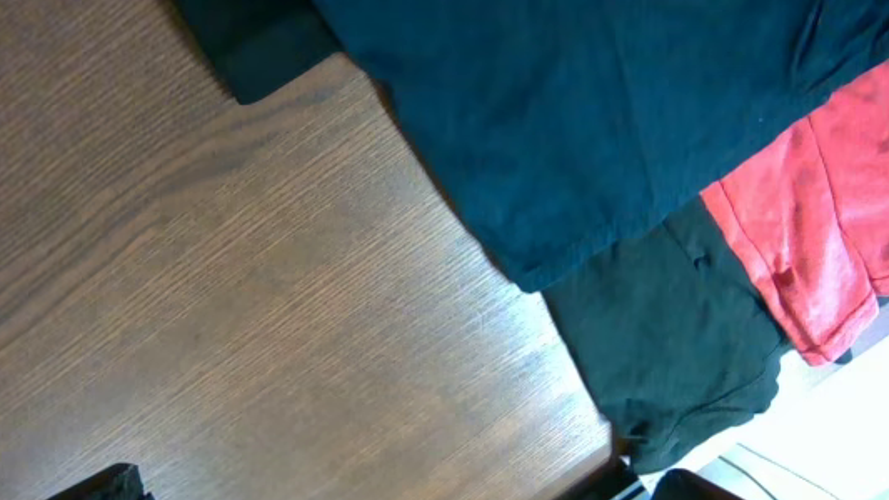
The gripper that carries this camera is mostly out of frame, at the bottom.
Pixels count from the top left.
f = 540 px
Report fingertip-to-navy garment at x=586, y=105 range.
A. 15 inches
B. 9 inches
B

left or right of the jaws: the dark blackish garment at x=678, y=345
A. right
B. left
A

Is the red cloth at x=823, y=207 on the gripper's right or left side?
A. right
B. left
A

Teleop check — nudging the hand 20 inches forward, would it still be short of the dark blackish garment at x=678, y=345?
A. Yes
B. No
B

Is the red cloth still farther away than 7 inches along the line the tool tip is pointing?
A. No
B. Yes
B

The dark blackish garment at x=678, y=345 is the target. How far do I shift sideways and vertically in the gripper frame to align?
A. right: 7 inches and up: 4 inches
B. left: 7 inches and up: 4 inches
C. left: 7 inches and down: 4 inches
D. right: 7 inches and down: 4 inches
D

